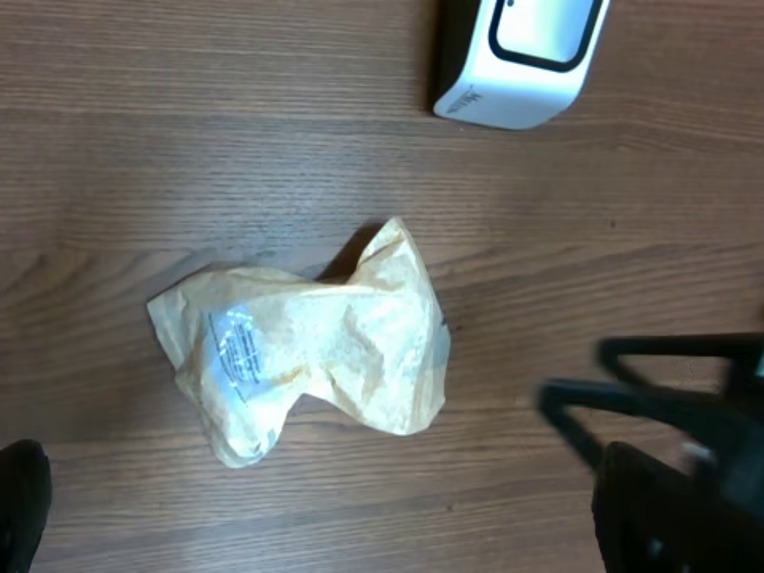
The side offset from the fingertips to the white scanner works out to 12.6 cm to the right.
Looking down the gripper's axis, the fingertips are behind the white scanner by 28.9 cm.
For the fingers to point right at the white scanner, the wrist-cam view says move up.
